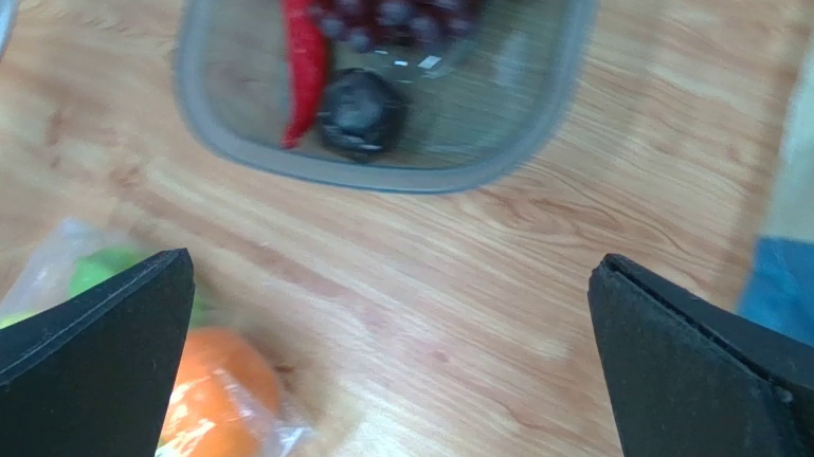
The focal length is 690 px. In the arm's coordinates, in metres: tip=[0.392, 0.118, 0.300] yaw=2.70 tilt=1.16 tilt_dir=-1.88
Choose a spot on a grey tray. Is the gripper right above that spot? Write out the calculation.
Grey tray: pixel (489, 91)
Where the gripper would land: (526, 328)
Offset right in the image ≈ -0.015 m
Offset up in the image ≈ 0.152 m
Image right, in the arm's axes = (cos(yaw), sin(yaw)) = (cos(2.70), sin(2.70)) = (-0.904, 0.427)
Image up, in the arm's axes = (-sin(yaw), cos(yaw)) = (-0.427, -0.904)
Move = offset right × image right + offset up × image up = -0.015 × (-0.904, 0.427) + 0.152 × (-0.427, -0.904) = (-0.051, -0.144) m
New position = tip + move = (0.392, 0.118) + (-0.051, -0.144) = (0.341, -0.026) m
Length of the move = √((-0.051)² + (-0.144)²) = 0.153 m
Lined up (within 0.02 m)? 0.153 ≥ 0.02, so no
